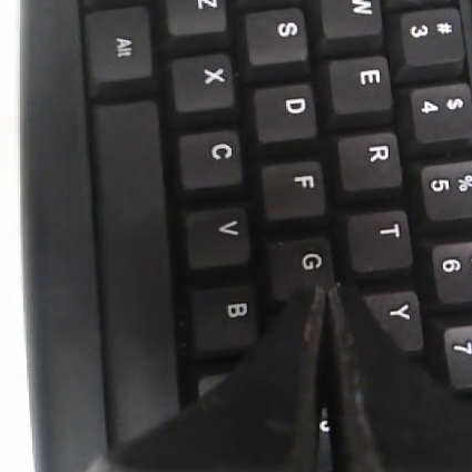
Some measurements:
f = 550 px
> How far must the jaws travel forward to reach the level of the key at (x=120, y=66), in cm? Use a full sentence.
In the gripper's forward direction, the gap from the tips to the key at (x=120, y=66) measures 3.5cm.
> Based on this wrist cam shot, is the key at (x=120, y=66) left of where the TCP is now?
Yep.
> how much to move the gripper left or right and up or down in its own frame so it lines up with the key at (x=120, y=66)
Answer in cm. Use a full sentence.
The in-plane displacement from the gripper axis to the key at (x=120, y=66) amounts to 4.9cm left and 5.7cm up.
